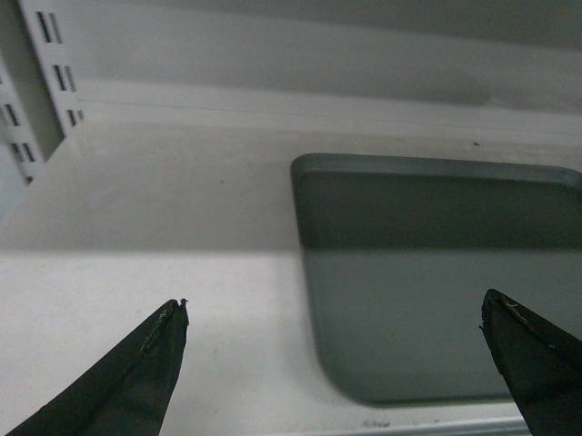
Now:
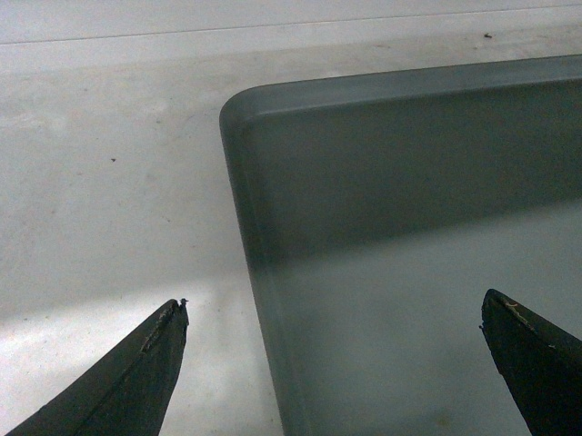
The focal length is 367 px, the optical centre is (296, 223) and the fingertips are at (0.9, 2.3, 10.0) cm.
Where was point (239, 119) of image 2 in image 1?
[301, 170]
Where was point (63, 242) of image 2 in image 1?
[193, 219]
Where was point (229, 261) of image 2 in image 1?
[287, 245]
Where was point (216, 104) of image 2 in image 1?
[286, 160]
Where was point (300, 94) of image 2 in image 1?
[341, 162]
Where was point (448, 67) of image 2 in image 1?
[444, 160]
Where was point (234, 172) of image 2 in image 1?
[296, 197]
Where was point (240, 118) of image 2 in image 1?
[301, 169]
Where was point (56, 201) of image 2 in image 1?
[189, 198]
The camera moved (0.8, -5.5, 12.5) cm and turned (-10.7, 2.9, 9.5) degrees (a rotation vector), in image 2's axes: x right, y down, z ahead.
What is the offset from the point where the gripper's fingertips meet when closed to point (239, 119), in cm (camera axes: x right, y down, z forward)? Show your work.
In image 1: (301, 170)
Lens distortion: small
Corrected for the turn = (301, 170) rotated by (10.7, -2.9, -9.5) degrees = (267, 99)
Parallax in x = 267 - 239 = 28 px
Pixels from centre = 267 - 296 = -29 px
Depth = (focal length * move right - pixels from centre * move ahead) / parallax = (367 * 0.8 - (-29) * 12.5) / 28 = (293.6 - (-362.5)) / 28 = 656.1 / 28 = 23.4 cm
Right of the camera = (x - centre x) * depth / focal length = (239 - 296) * 23.4 / 367 = -3.6 cm
Down from the camera = (y - centre y) * depth / focal length = (119 - 223) * 23.4 / 367 = -6.6 cm
From the fingertips = (right, down, depth) - fingertips = (-3.6, -6.6, 23.4) - (0.9, 2.3, 10.0) = (-4.5, -8.9, 13.4) cm
Between the fingers? no
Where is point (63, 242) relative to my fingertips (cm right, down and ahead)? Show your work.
In image 1: (193, 219)
Lens distortion: small
Corrected for the turn = (193, 219) rotated by (10.7, -2.9, -9.5) degrees = (166, 169)
Parallax in x = 166 - 63 = 103 px
Pixels from centre = 166 - 296 = -130 px
Depth = (focal length * move right - pixels from centre * move ahead) / parallax = (367 * 0.8 - (-130) * 12.5) / 103 = (293.6 - (-1625)) / 103 = 1918.6 / 103 = 18.6 cm
Right of the camera = (x - centre x) * depth / focal length = (63 - 296) * 18.6 / 367 = -11.8 cm
Down from the camera = (y - centre y) * depth / focal length = (242 - 223) * 18.6 / 367 = 1.0 cm
From the fingertips = (right, down, depth) - fingertips = (-11.8, 1.0, 18.6) - (0.9, 2.3, 10.0) = (-12.7, -1.3, 8.6) cm
Between the fingers? no
